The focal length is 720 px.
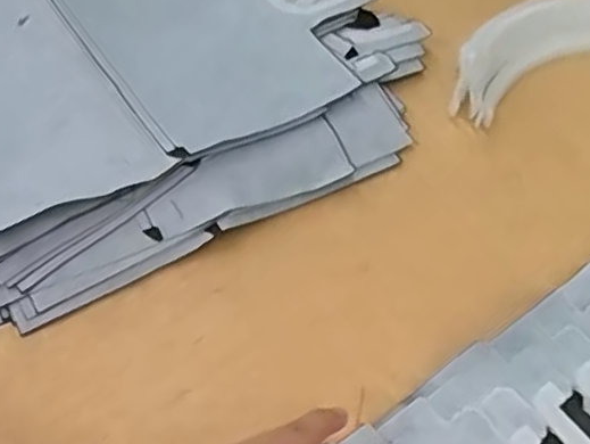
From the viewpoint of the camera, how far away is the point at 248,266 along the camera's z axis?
41.6cm

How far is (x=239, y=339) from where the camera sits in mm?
393

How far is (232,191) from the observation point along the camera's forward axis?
1.382 ft

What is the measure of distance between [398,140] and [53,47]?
23.5 cm

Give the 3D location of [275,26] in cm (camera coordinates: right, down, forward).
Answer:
(-1.5, -13.2, 49.6)

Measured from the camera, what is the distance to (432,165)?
1.531ft

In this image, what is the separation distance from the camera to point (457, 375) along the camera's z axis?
0.371 meters

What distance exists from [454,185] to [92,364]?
241mm

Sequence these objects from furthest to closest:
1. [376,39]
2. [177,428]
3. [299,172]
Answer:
1. [376,39]
2. [299,172]
3. [177,428]

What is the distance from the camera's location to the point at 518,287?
16.51 inches

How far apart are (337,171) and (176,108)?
0.108 m

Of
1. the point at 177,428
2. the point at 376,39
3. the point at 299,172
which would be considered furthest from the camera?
the point at 376,39

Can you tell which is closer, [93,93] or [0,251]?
[0,251]

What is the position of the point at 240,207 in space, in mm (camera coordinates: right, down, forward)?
(-34, -8, 422)

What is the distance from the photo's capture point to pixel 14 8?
484 mm

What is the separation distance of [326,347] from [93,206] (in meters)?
0.152

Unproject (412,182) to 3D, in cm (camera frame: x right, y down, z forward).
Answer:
(6.9, -2.4, 45.8)

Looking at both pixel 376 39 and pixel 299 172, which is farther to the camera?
pixel 376 39

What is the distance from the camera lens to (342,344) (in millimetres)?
394

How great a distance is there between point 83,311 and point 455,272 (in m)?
0.211

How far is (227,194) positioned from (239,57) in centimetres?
11.3

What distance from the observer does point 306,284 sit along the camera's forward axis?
414mm
